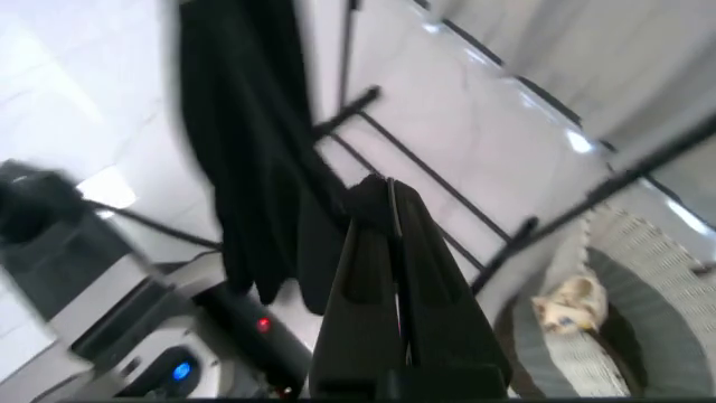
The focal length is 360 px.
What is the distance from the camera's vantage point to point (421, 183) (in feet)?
4.08

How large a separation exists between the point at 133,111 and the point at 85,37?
412mm

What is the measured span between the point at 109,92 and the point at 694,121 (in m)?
1.88

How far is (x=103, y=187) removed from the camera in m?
1.12

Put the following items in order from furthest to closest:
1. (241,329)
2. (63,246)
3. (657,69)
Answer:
(657,69) → (241,329) → (63,246)

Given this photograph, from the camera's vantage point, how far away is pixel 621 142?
1.30 metres

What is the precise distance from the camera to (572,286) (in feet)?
2.02

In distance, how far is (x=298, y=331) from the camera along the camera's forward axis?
2.551ft

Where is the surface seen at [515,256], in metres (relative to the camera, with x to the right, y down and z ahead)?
(0.523, 0.176, 1.171)

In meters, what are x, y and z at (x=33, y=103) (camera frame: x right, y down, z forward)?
(-1.083, -0.334, 1.207)

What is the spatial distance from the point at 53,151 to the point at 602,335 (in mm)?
1750

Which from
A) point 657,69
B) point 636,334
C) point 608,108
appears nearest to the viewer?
point 636,334

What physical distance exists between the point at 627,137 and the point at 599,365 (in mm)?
994

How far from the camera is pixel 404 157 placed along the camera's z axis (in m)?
1.29

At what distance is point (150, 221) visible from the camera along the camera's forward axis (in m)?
1.10

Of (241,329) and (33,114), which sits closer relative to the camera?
(241,329)

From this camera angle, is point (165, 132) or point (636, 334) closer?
point (636, 334)

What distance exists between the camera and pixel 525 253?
1.18 metres

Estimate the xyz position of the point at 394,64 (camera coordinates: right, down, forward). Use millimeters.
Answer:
(163, -562, 1470)

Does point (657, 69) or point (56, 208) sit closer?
point (56, 208)

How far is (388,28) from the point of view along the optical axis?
5.087 ft

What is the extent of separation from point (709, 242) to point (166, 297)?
169.7cm

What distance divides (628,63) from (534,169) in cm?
44.7
